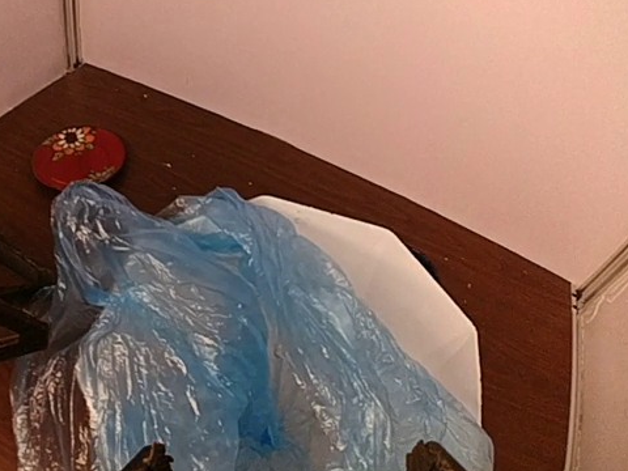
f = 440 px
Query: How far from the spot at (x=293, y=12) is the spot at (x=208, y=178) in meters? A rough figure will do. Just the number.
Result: 0.30
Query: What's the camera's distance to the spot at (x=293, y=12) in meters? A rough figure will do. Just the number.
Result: 0.64
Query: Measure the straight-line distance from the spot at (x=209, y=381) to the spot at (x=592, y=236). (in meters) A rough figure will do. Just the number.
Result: 0.74
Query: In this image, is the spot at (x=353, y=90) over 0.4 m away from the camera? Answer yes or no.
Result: Yes
